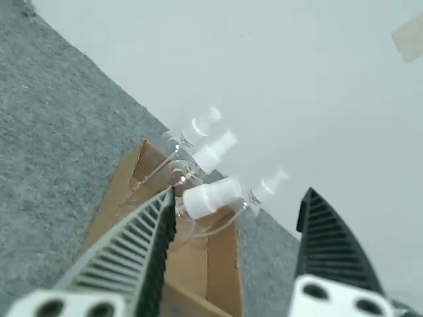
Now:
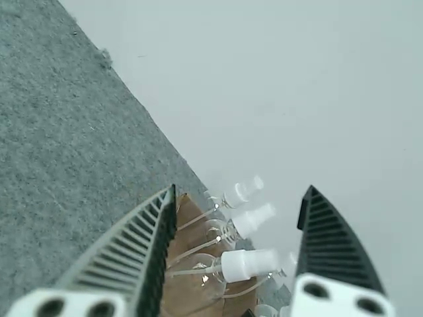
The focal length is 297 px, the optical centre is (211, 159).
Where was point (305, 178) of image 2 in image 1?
[272, 104]
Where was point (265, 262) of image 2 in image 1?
[228, 191]
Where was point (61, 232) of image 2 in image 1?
[9, 204]
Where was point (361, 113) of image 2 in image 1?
[320, 22]
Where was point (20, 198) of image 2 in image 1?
out of view
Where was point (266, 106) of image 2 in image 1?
[218, 32]
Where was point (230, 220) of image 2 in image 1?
[192, 159]
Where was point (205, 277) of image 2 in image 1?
hidden
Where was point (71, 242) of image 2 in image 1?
[24, 212]
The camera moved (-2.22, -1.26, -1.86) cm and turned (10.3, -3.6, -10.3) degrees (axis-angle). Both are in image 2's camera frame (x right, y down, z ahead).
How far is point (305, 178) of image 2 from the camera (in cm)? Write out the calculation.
Match in image 1: (272, 104)
Lens distortion: small
Corrected for the turn = (272, 104) rotated by (-10.3, 3.6, 10.3) degrees = (295, 171)
Parallax in x = 295 − 305 = -10 px
Pixels from centre = 295 − 211 = 84 px
Depth = (focal length × move right − pixels from centre × move ahead) / parallax = (297 × (-2.22) − 84 × (-1.86)) / (-10) = (-659.34 − (-156.24)) / (-10) = -503.1 / (-10) = 50.3 cm
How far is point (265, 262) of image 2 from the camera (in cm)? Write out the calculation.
Match in image 1: (228, 191)
Lens distortion: small
Corrected for the turn = (228, 191) rotated by (-10.3, 3.6, 10.3) degrees = (237, 251)
Parallax in x = 237 − 265 = -28 px
Pixels from centre = 237 − 211 = 26 px
Depth = (focal length × move right − pixels from centre × move ahead) / parallax = (297 × (-2.22) − 26 × (-1.86)) / (-28) = (-659.34 − (-48.36)) / (-28) = -610.98 / (-28) = 21.8 cm
